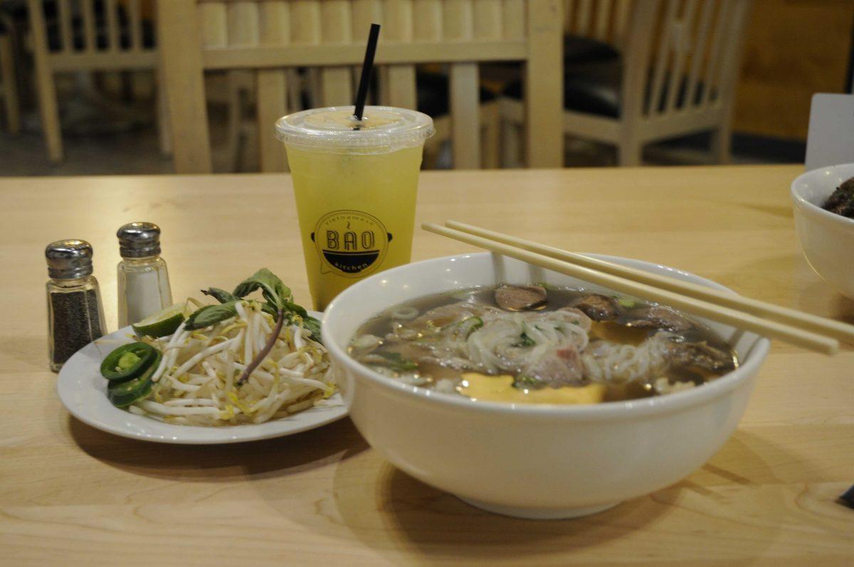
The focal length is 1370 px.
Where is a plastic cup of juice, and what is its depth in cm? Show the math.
Location: (353, 190)
Edges: (322, 309), (364, 107)
Apparent span = √((364 − 322)² + (309 − 107)²) = 206 px
Actual span ≈ 13.2 cm
Depth = focal length × actual span / apparent span = 1370 × 13.2 / 206 = 87.8 cm
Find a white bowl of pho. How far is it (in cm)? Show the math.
Location: (534, 383)
Edges: (329, 355), (743, 410)
Apparent span = √((743 − 329)² + (410 − 355)²) = 418 px
Actual span ≈ 19.9 cm
Depth = focal length × actual span / apparent span = 1370 × 19.9 / 418 = 65.2 cm
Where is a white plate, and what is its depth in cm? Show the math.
Location: (131, 425)
Edges: (56, 387), (341, 417)
Apparent span = √((341 − 56)² + (417 − 387)²) = 287 px
Actual span ≈ 15.1 cm
Depth = focal length × actual span / apparent span = 1370 × 15.1 / 287 = 72.1 cm
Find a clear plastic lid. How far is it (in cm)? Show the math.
Location: (353, 130)
Edges: (276, 130), (433, 128)
Apparent span = √((433 − 276)² + (130 − 128)²) = 157 px
Actual span ≈ 10.0 cm
Depth = focal length × actual span / apparent span = 1370 × 10.0 / 157 = 87.3 cm
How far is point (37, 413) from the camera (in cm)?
76.9
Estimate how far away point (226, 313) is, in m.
0.776
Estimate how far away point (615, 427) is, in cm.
59.4
